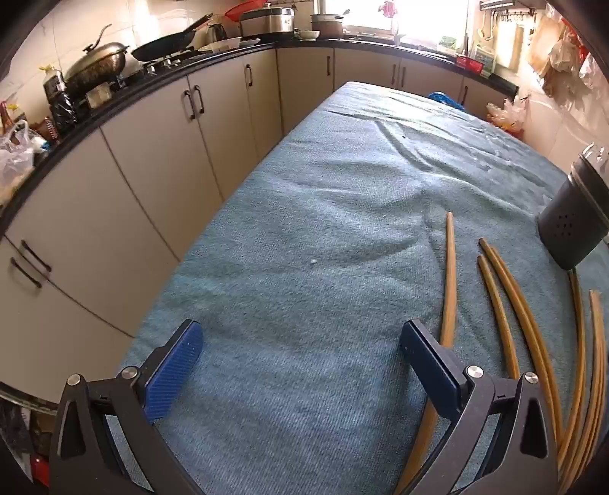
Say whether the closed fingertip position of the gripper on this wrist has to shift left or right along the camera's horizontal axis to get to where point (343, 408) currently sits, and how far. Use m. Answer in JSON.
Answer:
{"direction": "right", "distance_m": 0.019}

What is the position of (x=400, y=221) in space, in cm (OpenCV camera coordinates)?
(6.9, -2.3, 15.3)

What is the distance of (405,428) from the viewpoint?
7.9 cm

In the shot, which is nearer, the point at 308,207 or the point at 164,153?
the point at 308,207

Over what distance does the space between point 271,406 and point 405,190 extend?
17.7cm

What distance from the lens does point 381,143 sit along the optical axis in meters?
0.219

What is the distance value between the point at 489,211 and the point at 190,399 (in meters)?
0.264

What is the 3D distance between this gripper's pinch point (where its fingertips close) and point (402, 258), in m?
0.070

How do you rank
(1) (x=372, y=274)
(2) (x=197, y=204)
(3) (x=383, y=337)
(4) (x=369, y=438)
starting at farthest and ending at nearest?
(2) (x=197, y=204) > (1) (x=372, y=274) > (3) (x=383, y=337) > (4) (x=369, y=438)

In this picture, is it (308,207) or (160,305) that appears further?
(308,207)

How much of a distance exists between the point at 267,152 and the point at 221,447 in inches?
60.41

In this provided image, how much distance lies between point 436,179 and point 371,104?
0.646 ft

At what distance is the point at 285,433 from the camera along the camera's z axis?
0.081m

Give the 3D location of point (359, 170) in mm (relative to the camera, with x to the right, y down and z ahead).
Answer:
(49, -72, 188)

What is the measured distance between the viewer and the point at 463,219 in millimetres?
156

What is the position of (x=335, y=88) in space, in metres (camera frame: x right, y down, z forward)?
(0.189, -0.976, 1.119)

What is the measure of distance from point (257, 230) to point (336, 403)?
0.111 metres

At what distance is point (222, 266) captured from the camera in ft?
0.434

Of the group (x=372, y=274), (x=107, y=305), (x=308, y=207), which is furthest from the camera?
(x=107, y=305)

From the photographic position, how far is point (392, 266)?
0.433ft

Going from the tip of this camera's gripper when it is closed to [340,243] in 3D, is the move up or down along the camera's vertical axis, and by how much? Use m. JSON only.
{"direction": "up", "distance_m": 0.041}

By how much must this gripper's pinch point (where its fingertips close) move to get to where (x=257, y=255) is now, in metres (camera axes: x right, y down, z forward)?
(-0.027, -0.034, 0.006)

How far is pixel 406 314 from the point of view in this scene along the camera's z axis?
0.376ft

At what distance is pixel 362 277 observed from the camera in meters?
0.128

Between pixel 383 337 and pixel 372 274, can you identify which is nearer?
pixel 383 337

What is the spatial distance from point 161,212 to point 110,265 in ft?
0.913

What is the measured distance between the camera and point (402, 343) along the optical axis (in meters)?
0.104
